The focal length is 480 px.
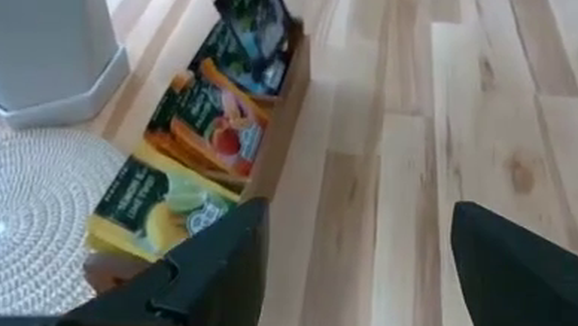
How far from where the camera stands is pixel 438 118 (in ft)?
1.330

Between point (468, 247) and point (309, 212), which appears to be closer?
point (468, 247)

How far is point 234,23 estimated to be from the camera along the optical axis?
0.360m

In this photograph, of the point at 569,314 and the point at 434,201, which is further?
the point at 434,201

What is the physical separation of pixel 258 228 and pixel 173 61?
41.1 cm

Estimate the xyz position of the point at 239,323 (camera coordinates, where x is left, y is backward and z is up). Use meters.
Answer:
(0.008, -0.083, -0.027)

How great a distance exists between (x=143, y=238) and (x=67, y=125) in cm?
19.7

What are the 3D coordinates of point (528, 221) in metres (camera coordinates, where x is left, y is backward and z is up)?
(-0.172, -0.335, -0.042)

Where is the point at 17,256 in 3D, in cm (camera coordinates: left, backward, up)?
(18.0, -33.8, -6.2)

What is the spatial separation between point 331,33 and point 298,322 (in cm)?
29.9

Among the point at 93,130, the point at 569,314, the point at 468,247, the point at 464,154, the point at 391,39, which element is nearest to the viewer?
the point at 569,314

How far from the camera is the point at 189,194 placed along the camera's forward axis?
11.92 inches

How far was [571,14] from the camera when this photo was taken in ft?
1.607

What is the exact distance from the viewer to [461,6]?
1.669 ft

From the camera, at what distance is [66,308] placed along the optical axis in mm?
313

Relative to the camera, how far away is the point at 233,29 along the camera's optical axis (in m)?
0.363

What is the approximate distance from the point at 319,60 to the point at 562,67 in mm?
233

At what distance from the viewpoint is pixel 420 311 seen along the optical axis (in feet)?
0.984

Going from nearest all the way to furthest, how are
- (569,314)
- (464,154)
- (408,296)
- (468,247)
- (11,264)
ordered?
(569,314) → (468,247) → (408,296) → (11,264) → (464,154)

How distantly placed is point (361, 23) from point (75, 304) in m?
0.366

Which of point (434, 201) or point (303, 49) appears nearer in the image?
point (434, 201)

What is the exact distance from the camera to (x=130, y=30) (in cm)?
51.2

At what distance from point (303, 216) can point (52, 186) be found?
0.189 meters
